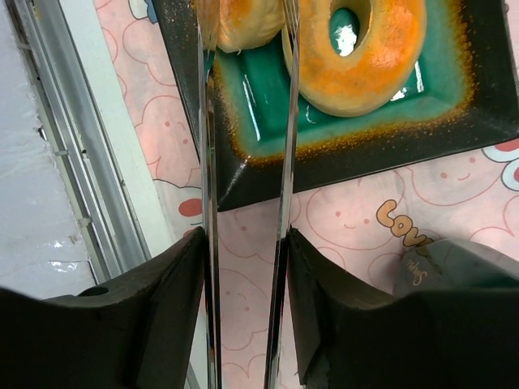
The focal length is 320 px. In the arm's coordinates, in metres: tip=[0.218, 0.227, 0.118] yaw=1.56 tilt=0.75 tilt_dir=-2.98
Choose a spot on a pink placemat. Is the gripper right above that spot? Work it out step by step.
Pink placemat: pixel (462, 196)
Spot straight below the gripper: (272, 201)
Gap right in the picture: about 0.137 m
Gap up in the picture: about 0.008 m
Picture right, in the arm's axes = (cos(yaw), sin(yaw)) = (cos(1.56), sin(1.56)) = (0.011, 1.000)
Picture up, in the arm's axes = (-sin(yaw), cos(yaw)) = (-1.000, 0.011)
Move = gap right * picture right + gap up * picture up = 0.137 * (0.011, 1.000) + 0.008 * (-1.000, 0.011) = (-0.006, 0.137) m
Target = tip + move = (0.218, 0.227) + (-0.006, 0.137) = (0.212, 0.364) m
Distance to move = sqrt((-0.006)^2 + 0.137^2) = 0.137 m
Lined up (within 0.02 m)? 0.137 >= 0.02, so no
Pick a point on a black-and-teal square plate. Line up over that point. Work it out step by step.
Black-and-teal square plate: pixel (456, 105)
Spot straight below the gripper: (272, 201)
Gap right in the picture: about 0.121 m
Gap up in the picture: about 0.069 m
Picture right, in the arm's axes = (cos(yaw), sin(yaw)) = (cos(1.56), sin(1.56)) = (0.011, 1.000)
Picture up, in the arm's axes = (-sin(yaw), cos(yaw)) = (-1.000, 0.011)
Move = gap right * picture right + gap up * picture up = 0.121 * (0.011, 1.000) + 0.069 * (-1.000, 0.011) = (-0.068, 0.122) m
Target = tip + move = (0.218, 0.227) + (-0.068, 0.122) = (0.150, 0.349) m
Distance to move = sqrt((-0.068)^2 + 0.122^2) = 0.140 m
Lined up before moving (within 0.02 m)? 0.140 >= 0.02, so no
